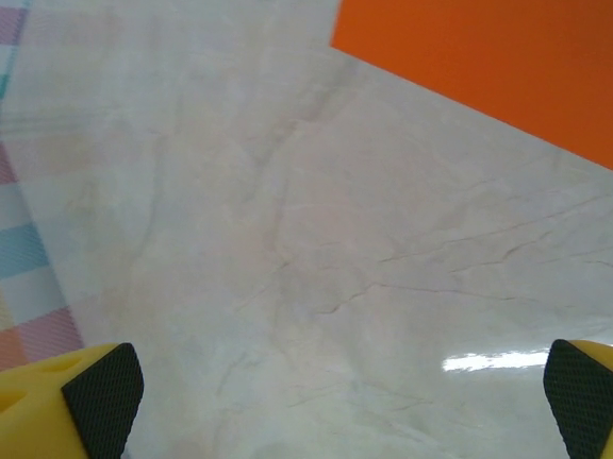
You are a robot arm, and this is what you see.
Query: Work out how far left or right the orange paper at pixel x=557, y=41 is from the claw. Use centimetres. Positive means right.
Result: 9.4
Query: what depth is the orange paper at
Use centimetres.
Result: 17.9
